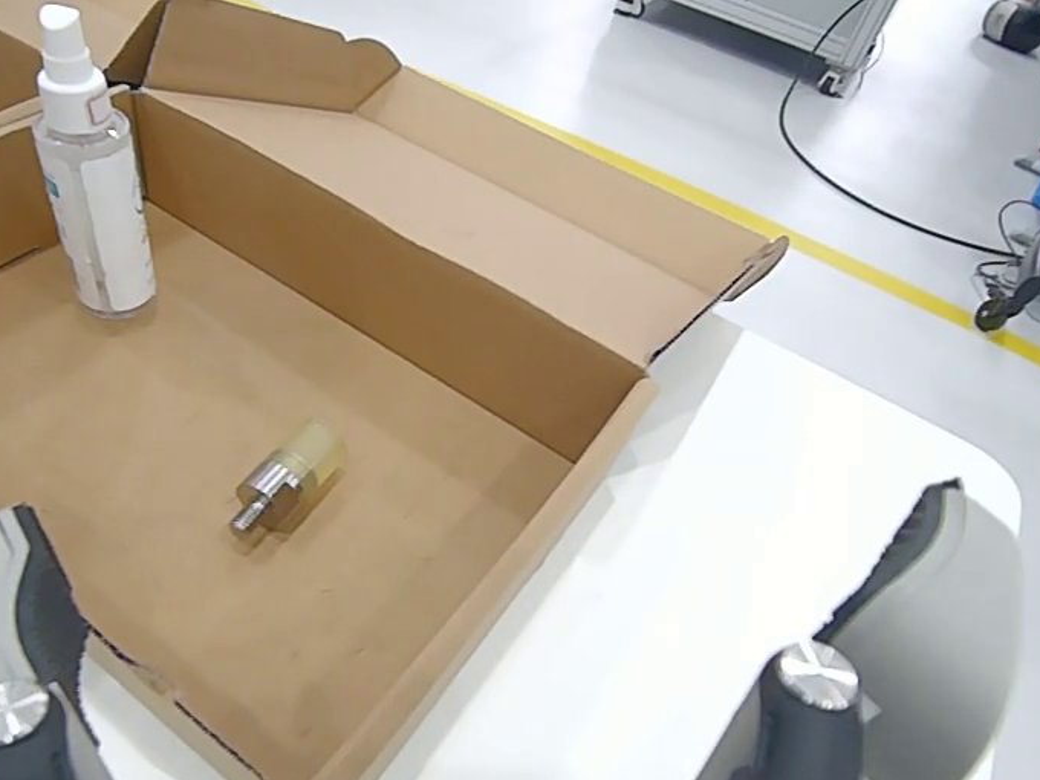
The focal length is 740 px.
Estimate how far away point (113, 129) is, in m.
0.317
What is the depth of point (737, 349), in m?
0.460
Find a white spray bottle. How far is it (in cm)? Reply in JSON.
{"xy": [86, 155], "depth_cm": 31.5}
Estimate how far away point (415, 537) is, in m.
0.328
